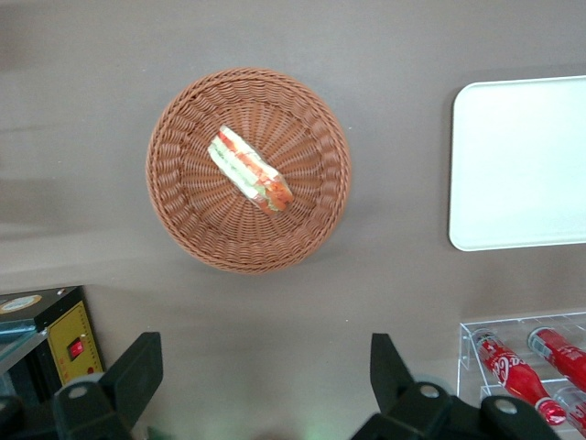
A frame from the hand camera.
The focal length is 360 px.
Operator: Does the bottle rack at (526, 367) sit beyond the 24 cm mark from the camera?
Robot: yes
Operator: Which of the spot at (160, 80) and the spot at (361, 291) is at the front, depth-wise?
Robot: the spot at (160, 80)
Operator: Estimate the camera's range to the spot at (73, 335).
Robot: roughly 56.7 cm
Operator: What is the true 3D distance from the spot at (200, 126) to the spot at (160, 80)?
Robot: roughly 8.9 cm
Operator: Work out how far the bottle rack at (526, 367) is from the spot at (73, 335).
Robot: roughly 70.9 cm
